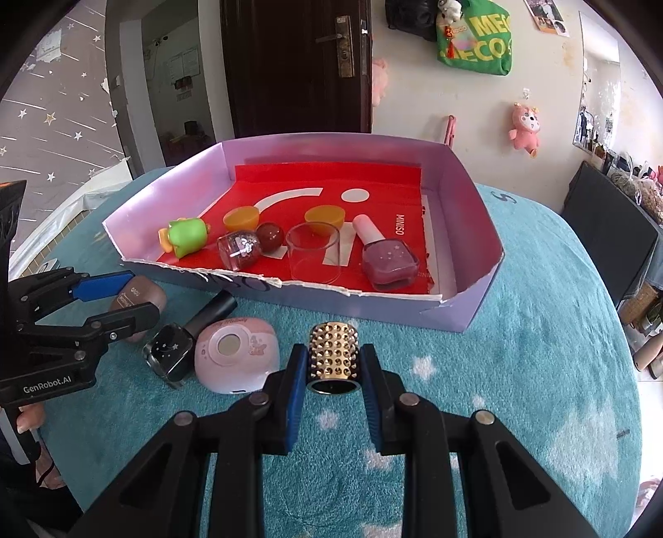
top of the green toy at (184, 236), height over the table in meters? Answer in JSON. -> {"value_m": 0.040}
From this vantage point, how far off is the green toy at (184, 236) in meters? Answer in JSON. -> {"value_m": 0.193}
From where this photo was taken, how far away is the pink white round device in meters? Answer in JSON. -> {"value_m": 0.122}
